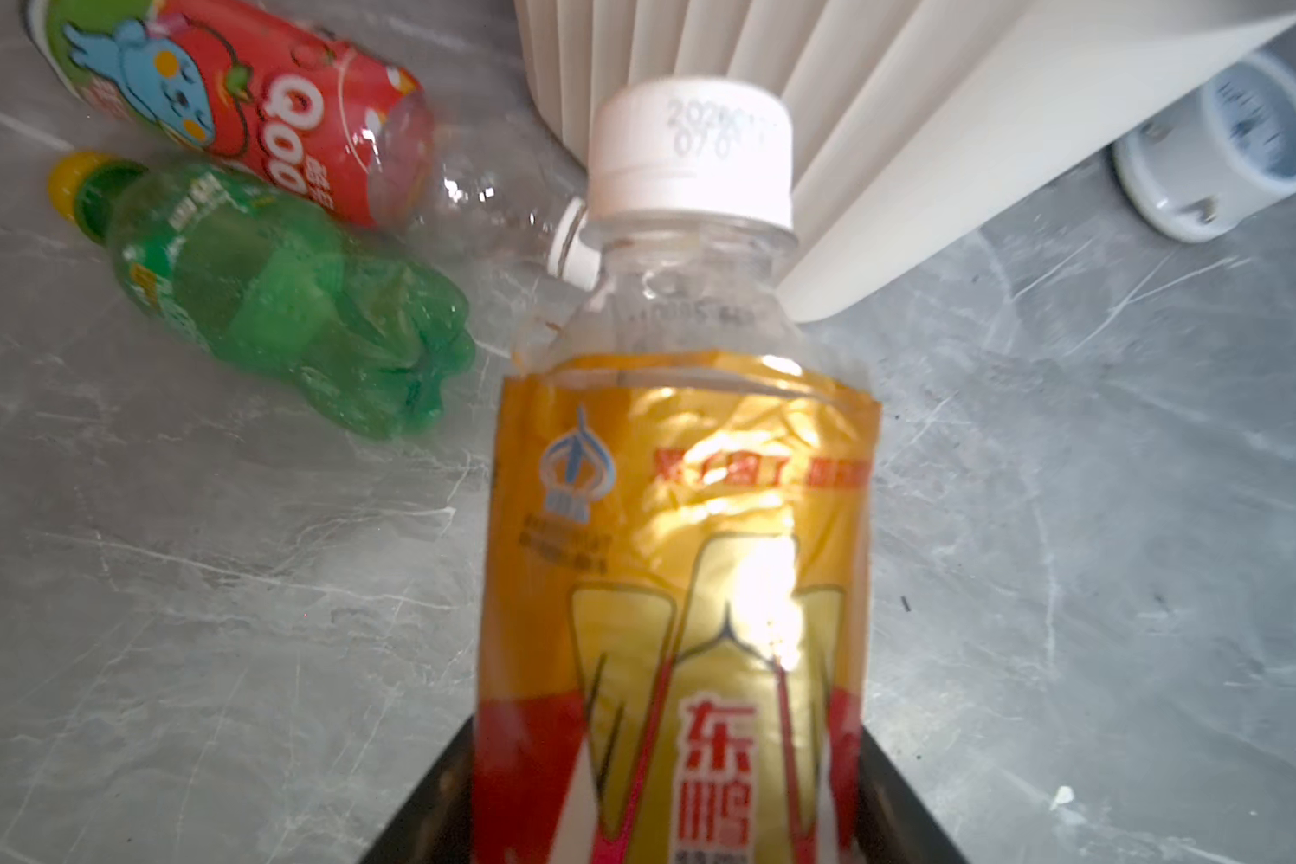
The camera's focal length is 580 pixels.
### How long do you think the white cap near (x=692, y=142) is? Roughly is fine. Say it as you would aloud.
three centimetres

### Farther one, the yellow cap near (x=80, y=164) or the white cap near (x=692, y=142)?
the yellow cap

